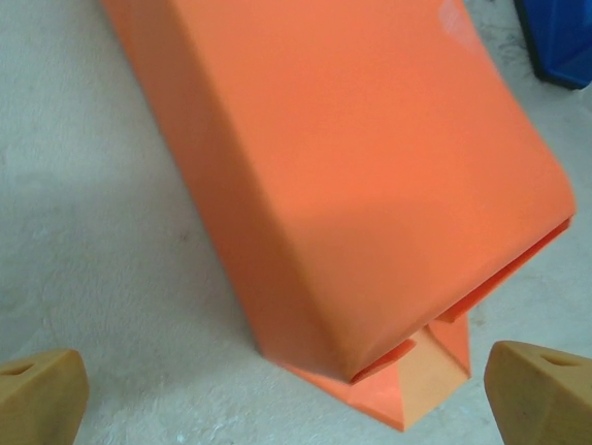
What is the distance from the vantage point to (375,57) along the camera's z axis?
0.16 m

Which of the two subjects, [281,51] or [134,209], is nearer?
[281,51]

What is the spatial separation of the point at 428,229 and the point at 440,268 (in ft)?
0.05

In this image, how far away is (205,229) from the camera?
0.18m

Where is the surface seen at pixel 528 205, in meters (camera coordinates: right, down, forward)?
(0.099, -0.007, 0.175)

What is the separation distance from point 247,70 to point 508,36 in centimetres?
32.1

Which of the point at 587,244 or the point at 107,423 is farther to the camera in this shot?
the point at 587,244

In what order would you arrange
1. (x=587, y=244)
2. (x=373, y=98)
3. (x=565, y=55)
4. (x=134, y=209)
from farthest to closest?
1. (x=565, y=55)
2. (x=587, y=244)
3. (x=134, y=209)
4. (x=373, y=98)

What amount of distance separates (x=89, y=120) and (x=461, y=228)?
16.4cm

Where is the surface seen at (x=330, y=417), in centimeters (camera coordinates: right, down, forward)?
(1.6, 9.0, 18.7)

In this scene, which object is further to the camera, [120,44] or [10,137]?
[120,44]

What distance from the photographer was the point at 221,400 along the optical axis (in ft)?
0.55

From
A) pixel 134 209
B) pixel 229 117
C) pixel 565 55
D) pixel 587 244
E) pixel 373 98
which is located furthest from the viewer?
pixel 565 55

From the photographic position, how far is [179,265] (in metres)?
0.17

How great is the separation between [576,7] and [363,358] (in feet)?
1.19

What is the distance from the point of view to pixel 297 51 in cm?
14.4

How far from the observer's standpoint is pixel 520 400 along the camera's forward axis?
0.09 meters

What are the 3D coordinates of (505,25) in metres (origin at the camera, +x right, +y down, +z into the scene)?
(0.185, -0.174, 0.357)

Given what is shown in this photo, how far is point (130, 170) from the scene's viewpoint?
0.582 ft

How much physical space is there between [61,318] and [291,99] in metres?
0.12

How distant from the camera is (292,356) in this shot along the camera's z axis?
151mm

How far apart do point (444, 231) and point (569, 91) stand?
1.051 ft

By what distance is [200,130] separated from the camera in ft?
0.48
